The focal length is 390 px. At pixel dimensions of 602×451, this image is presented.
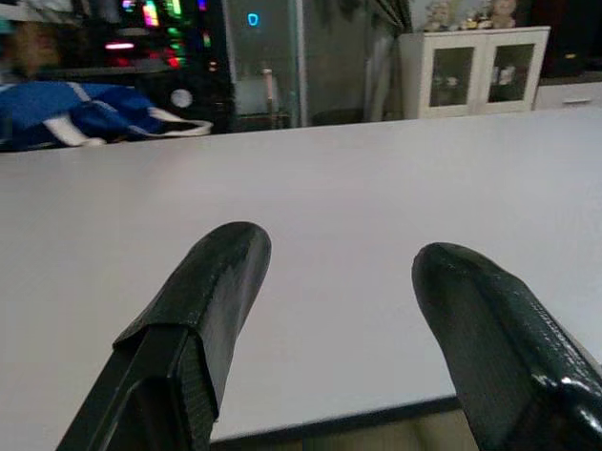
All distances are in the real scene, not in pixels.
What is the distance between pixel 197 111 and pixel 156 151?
34.6cm

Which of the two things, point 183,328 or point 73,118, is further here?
point 73,118

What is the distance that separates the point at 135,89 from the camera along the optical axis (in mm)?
928

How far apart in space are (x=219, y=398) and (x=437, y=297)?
0.053m

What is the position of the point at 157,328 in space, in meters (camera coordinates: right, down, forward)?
(-0.023, 0.017, 0.064)

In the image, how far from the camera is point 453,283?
8.3cm

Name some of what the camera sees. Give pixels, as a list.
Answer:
- bare tabletop (311, 216)

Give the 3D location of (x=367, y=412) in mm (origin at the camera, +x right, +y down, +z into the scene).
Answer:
(36, 101, 209)

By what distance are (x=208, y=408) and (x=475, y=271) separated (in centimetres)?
5.7

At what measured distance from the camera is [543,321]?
6.4cm

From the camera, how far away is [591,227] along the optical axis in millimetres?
373

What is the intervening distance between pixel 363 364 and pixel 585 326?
0.150 metres

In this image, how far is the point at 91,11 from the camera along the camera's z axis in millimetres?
1181

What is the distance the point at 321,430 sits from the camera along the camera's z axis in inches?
7.99

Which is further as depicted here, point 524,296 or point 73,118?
point 73,118

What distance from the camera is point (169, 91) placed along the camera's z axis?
1.030 metres

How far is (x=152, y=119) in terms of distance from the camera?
933mm

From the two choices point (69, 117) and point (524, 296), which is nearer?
point (524, 296)
